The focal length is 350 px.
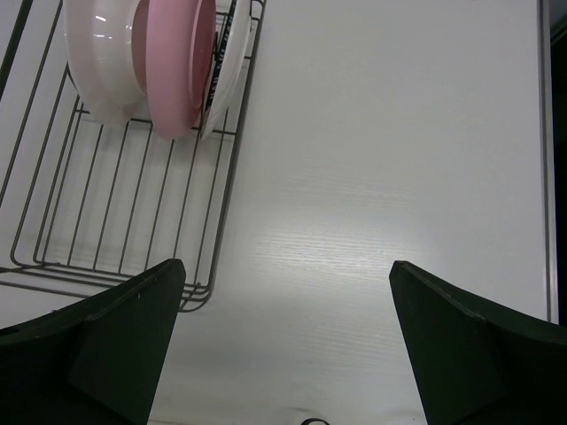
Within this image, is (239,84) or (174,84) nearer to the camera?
(174,84)

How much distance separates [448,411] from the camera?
0.095 m

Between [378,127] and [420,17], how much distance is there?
186mm

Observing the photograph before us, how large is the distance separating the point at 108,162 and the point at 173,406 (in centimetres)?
30.9

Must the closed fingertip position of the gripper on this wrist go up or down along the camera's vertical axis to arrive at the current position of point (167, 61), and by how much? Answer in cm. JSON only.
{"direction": "up", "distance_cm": 14.9}

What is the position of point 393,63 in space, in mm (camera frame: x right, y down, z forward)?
(145, -215, 484)

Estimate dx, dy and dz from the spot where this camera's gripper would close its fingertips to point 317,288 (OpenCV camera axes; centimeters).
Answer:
(3.6, 6.6, 27.7)

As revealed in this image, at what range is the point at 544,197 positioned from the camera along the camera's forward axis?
0.460 m

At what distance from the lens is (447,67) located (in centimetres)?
48.7

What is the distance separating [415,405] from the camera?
1.340 feet

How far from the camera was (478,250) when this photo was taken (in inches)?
17.47

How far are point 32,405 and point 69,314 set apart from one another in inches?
1.03

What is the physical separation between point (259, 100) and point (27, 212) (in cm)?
32.5

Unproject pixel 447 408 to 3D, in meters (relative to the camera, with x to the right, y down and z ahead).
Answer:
(0.044, 0.053, 0.096)

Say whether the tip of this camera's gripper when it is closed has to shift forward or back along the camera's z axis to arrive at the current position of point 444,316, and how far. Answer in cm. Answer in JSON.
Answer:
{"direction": "back", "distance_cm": 5.1}

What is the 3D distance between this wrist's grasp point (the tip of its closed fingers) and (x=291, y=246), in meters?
0.286

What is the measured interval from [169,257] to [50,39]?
13.63 inches

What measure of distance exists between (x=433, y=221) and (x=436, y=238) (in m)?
0.022

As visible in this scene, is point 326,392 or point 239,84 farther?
point 239,84

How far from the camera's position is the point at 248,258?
43.0 cm

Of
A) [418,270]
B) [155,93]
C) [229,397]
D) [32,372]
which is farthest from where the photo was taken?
[229,397]

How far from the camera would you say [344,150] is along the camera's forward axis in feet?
1.505

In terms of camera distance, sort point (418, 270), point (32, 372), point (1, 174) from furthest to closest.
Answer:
point (1, 174) → point (418, 270) → point (32, 372)

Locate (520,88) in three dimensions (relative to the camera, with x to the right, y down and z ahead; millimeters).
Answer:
(325, -182, 486)

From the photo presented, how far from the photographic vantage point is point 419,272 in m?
0.123

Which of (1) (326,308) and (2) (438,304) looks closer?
(2) (438,304)

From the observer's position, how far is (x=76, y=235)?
427 mm
